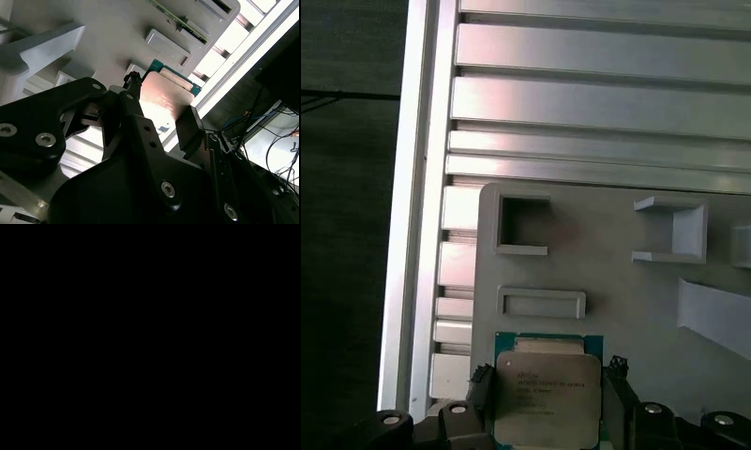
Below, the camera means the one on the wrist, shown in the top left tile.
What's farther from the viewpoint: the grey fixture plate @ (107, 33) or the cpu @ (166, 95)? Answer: The grey fixture plate, it's more distant.
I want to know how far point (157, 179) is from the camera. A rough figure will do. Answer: I'd estimate 7 cm.
